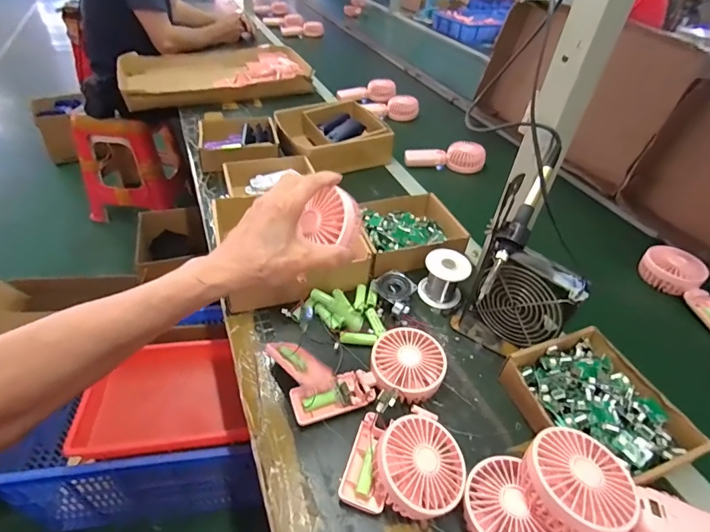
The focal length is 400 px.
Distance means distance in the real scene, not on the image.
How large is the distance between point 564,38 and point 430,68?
1842 millimetres

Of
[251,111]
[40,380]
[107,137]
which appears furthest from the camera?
[107,137]

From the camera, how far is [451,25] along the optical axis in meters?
1.72

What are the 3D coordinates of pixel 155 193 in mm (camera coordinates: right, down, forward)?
(-820, -299, 1663)

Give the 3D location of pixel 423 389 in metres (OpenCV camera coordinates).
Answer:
(0.077, 0.139, 0.455)

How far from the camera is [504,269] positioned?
20.27 inches

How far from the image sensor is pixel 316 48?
1.62m

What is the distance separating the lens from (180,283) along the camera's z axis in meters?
0.33

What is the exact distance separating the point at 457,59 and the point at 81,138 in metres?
1.70

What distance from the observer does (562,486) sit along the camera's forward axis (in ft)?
1.10

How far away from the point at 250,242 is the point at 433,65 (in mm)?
2072

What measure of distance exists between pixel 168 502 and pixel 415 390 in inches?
30.42

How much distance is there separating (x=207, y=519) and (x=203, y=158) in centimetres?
82.7

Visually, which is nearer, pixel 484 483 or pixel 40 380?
pixel 40 380

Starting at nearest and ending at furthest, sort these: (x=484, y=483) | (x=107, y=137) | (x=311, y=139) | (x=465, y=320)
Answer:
1. (x=484, y=483)
2. (x=465, y=320)
3. (x=311, y=139)
4. (x=107, y=137)

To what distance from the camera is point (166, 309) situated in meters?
0.32

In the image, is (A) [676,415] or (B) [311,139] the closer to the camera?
(A) [676,415]

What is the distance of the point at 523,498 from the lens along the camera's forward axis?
364mm

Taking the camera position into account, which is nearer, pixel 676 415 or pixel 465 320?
pixel 676 415

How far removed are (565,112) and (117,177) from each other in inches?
72.13

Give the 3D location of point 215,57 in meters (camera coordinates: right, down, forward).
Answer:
(-0.436, -0.649, 1.261)

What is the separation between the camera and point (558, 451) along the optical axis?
0.36 meters

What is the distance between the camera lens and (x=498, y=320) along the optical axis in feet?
1.76
